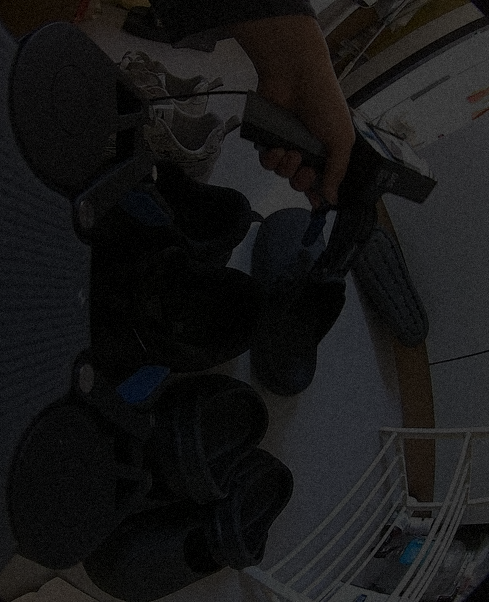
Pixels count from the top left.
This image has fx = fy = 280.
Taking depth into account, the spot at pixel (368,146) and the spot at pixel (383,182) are 34 millimeters apart.
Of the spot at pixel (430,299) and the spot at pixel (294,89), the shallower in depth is the spot at pixel (294,89).
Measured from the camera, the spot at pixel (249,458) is 276 millimeters away.
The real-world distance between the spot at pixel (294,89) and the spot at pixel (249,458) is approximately 376 millimeters.
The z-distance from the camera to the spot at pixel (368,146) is 203 millimeters.
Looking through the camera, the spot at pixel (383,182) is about 210 millimeters away.
